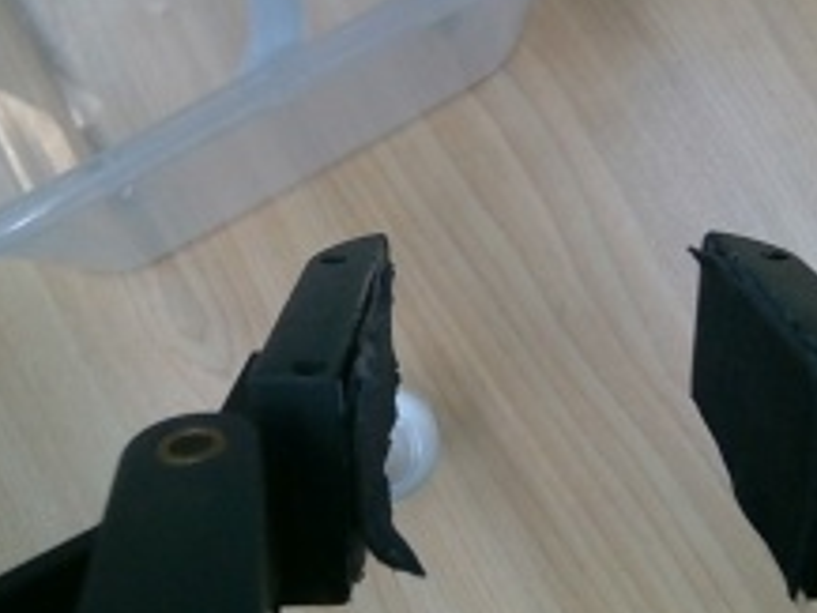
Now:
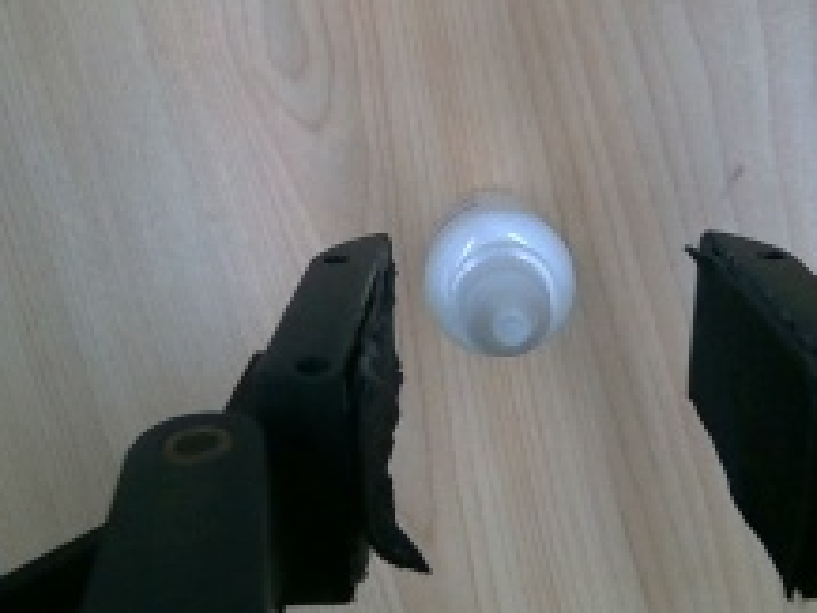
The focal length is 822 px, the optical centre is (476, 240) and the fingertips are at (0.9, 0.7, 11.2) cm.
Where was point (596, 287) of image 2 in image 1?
[483, 431]
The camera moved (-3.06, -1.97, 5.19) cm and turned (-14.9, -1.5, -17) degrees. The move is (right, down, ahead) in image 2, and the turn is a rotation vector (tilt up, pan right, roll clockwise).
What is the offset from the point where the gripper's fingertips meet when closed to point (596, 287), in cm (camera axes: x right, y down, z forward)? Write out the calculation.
Match in image 1: (483, 431)
Lens distortion: small
Without the rotation = (483, 431) rotated by (14.9, 1.5, 17) degrees = (480, 214)
Shift in x = 480 - 596 = -116 px
Pixels from centre = 480 - 476 = 4 px
Depth = (focal length * move right - pixels from centre * move ahead) / shift = (822 * (-3.06) - 4 * 5.19) / (-116) = (-2515.32 - 20.76) / (-116) = -2536.08 / (-116) = 21.9 cm
Right of the camera = (x - centre x) * depth / focal length = (596 - 476) * 21.9 / 822 = 3.2 cm
Down from the camera = (y - centre y) * depth / focal length = (287 - 240) * 21.9 / 822 = 1.3 cm
From the fingertips = (right, down, depth) - fingertips = (3.2, 1.3, 21.9) - (0.9, 0.7, 11.2) = (2.3, 0.6, 10.7) cm
Between the fingers? no
